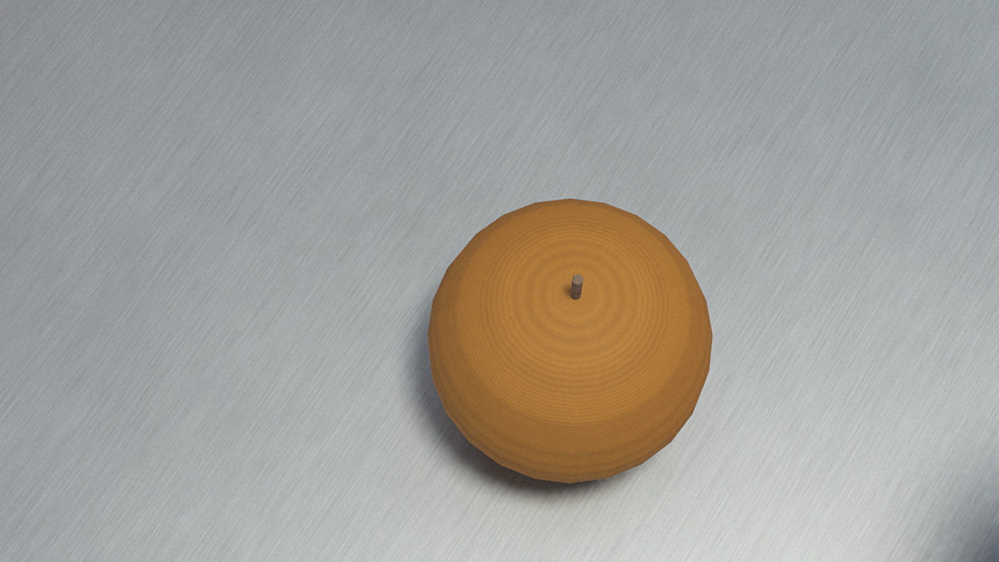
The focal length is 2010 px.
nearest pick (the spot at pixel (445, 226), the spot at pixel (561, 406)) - The spot at pixel (561, 406).
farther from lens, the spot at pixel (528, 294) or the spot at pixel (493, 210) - The spot at pixel (493, 210).
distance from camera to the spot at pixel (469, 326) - 0.468 metres.
